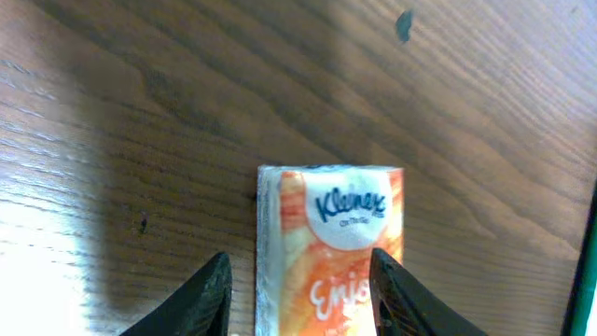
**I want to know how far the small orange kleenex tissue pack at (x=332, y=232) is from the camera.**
About 9.4 cm.

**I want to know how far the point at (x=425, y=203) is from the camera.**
About 15.9 cm.

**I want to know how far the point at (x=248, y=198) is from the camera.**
About 11.5 cm.

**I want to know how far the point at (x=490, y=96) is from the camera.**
About 18.2 cm.

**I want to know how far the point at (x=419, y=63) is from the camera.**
About 15.4 cm.

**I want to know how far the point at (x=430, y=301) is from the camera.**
About 6.3 cm.

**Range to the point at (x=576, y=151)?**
About 23.6 cm.

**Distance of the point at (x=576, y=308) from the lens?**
About 23.5 cm.

